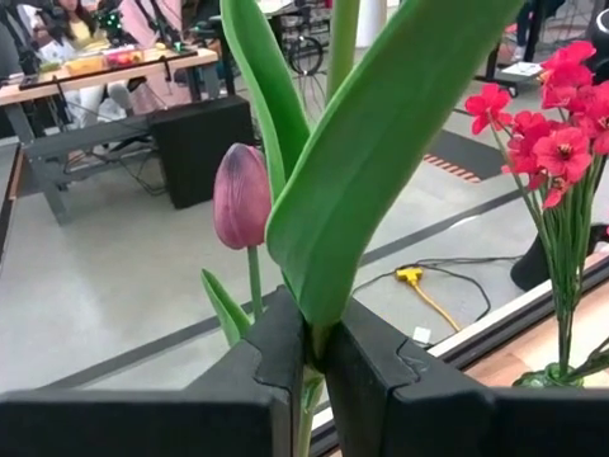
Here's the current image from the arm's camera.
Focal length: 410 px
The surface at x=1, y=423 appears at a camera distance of 0.1 ft.
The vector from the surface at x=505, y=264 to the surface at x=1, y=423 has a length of 7.0 ft.
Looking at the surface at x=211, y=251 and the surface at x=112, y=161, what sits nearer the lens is the surface at x=211, y=251.
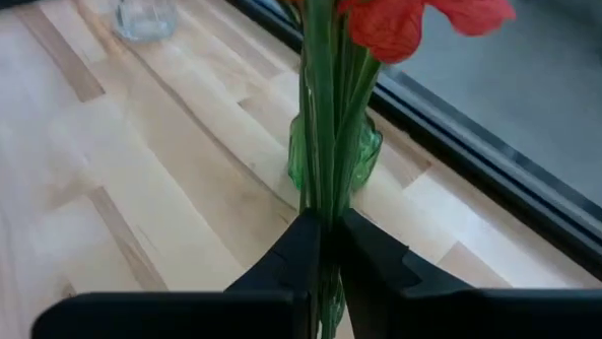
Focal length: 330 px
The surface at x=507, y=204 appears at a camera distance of 0.8 ft.
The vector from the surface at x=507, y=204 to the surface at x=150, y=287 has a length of 0.9 ft.
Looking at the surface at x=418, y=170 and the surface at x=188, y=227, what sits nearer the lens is the surface at x=188, y=227.
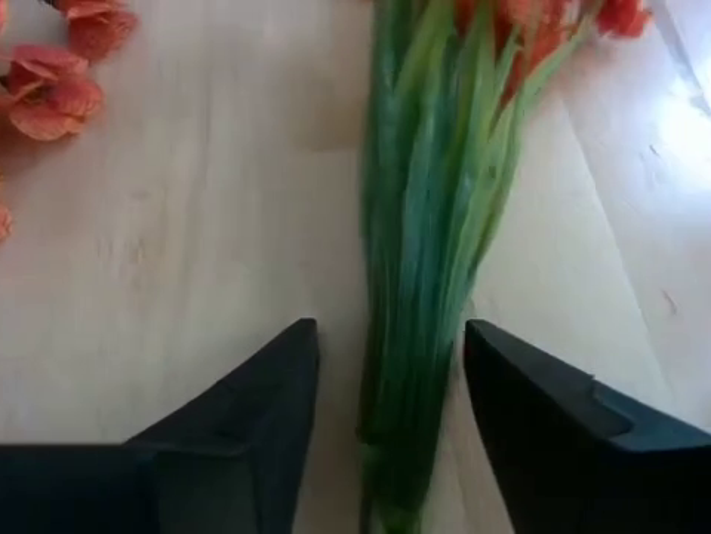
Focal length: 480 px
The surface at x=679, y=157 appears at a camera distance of 0.4 ft.
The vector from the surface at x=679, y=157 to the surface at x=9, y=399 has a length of 0.6 ft.
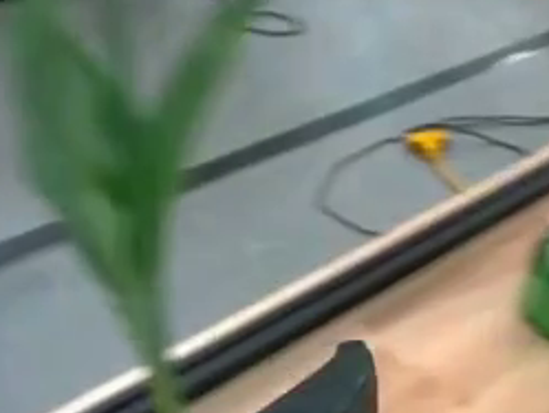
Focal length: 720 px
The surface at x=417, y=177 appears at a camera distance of 6.1 ft.
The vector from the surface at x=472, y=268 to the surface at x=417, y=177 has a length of 4.7 ft.
